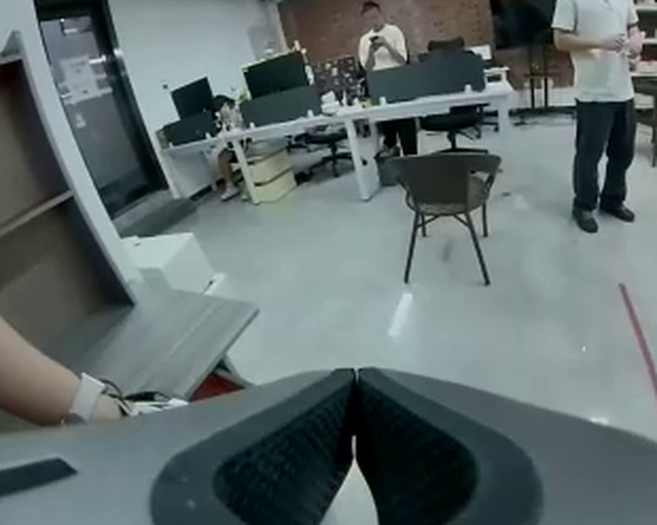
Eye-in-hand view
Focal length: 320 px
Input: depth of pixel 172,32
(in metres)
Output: 3.2 metres.
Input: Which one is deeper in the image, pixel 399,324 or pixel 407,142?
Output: Pixel 407,142.
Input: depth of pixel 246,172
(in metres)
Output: 3.1 metres.
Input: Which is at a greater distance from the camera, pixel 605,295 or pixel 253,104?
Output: Pixel 253,104.
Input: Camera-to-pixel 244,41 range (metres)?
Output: 4.2 metres.
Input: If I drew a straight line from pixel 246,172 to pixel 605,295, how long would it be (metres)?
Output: 3.0 metres.
